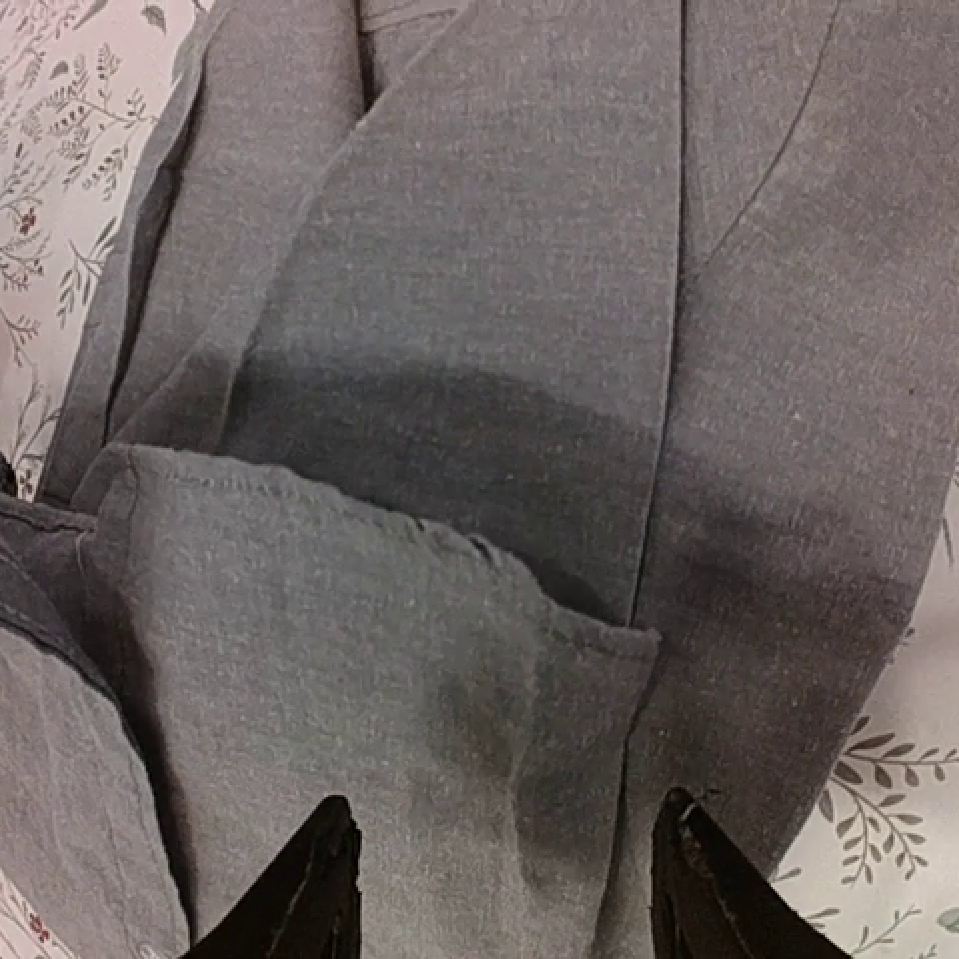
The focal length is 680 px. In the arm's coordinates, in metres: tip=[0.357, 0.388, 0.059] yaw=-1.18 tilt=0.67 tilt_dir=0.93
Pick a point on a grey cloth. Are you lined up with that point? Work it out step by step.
Grey cloth: pixel (298, 640)
Going straight down, the gripper lands at: (562, 768)
Error right in the picture: about -0.054 m
Error up in the picture: about 0.024 m
Picture right, in the arm's axes = (cos(yaw), sin(yaw)) = (cos(-1.18), sin(-1.18)) = (0.381, -0.925)
Picture up, in the arm's axes = (-sin(yaw), cos(yaw)) = (0.925, 0.381)
Move = error right * picture right + error up * picture up = -0.054 * (0.381, -0.925) + 0.024 * (0.925, 0.381) = (0.002, 0.059) m
New position = tip + move = (0.357, 0.388) + (0.002, 0.059) = (0.359, 0.447) m
Length of the move = sqrt(0.002^2 + 0.059^2) = 0.059 m
Lined up (within 0.02 m)? 0.059 >= 0.02, so no
